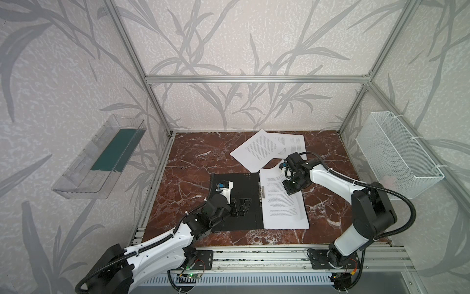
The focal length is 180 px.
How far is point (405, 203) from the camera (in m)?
0.442
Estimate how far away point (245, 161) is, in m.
1.079
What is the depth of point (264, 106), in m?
1.136
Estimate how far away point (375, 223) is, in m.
0.464
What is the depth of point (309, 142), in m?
1.184
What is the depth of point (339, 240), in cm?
63.7
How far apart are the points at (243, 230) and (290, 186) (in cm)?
29.7
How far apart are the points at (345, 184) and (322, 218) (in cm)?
42.6
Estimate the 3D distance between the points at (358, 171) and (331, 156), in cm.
17.8
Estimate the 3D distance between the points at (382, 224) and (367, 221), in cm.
4.9
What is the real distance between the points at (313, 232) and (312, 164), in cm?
37.9
